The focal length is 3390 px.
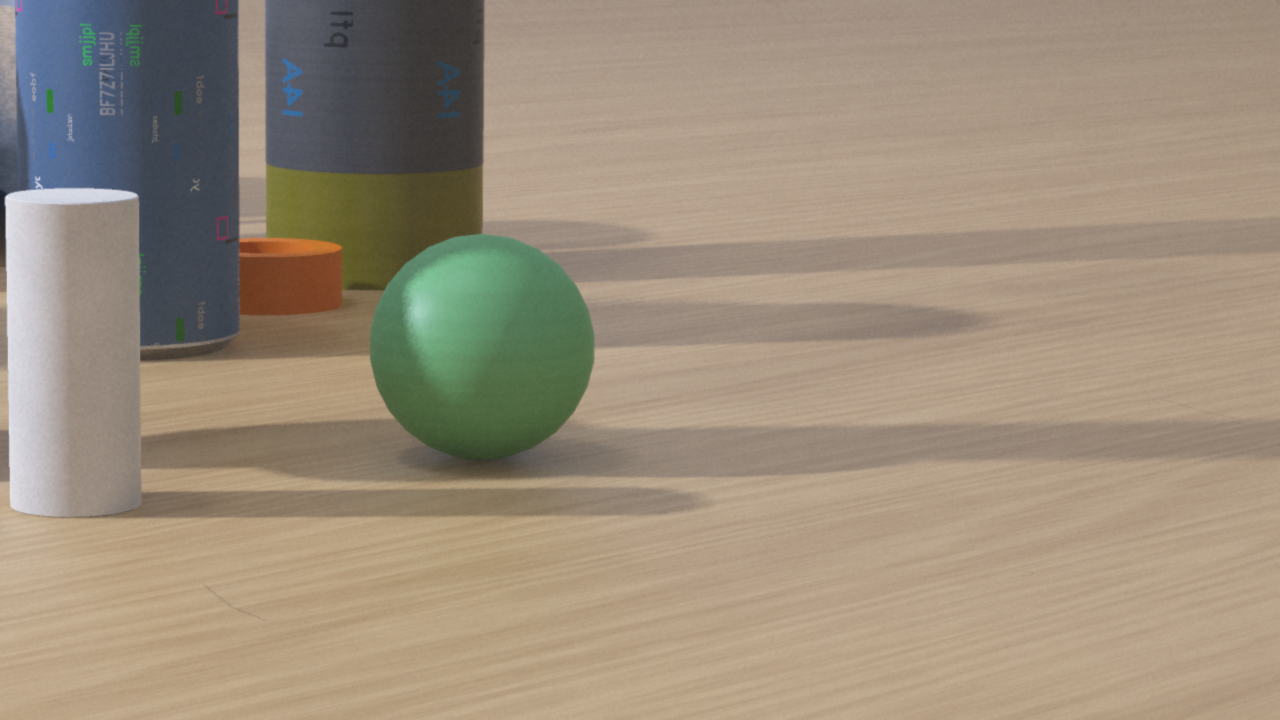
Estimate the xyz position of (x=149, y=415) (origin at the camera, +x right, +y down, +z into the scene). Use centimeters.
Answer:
(-13.2, 1.5, 91.1)

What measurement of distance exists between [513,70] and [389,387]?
1332 mm

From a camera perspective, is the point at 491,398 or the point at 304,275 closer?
the point at 491,398

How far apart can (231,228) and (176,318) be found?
0.034 meters

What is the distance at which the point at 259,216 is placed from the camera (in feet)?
4.468

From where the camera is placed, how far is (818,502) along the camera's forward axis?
80.9 centimetres

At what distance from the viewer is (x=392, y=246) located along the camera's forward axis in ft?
3.787

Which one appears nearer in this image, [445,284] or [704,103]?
[445,284]

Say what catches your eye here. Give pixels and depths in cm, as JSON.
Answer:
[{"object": "cylinder", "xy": [73, 352], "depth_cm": 77.2}]

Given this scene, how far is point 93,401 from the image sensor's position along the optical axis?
775 millimetres

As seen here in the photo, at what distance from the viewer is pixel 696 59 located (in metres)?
2.280

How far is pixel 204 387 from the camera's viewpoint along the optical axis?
95.7 cm

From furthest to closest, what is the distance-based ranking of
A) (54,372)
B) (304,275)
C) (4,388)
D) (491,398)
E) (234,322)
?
(304,275), (234,322), (4,388), (491,398), (54,372)

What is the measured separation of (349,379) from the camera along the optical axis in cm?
97.4

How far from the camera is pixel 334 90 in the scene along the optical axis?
114.6 cm

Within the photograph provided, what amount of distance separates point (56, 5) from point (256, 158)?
1.984 feet

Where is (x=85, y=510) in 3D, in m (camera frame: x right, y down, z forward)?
(-0.127, 0.035, 0.778)

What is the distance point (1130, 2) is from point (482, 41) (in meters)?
1.988
